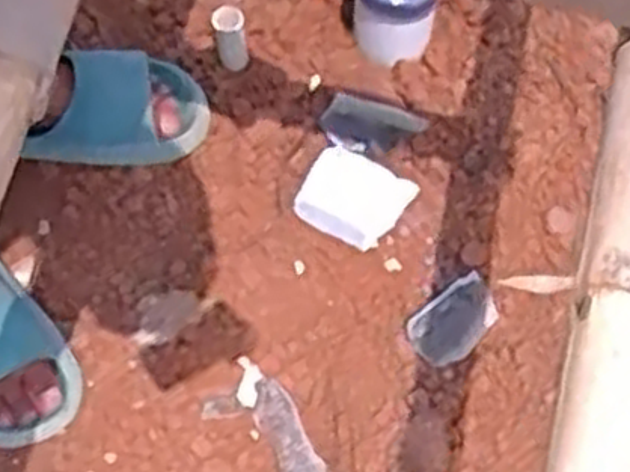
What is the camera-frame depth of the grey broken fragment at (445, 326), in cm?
107.5
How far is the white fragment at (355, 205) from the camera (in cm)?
111.8
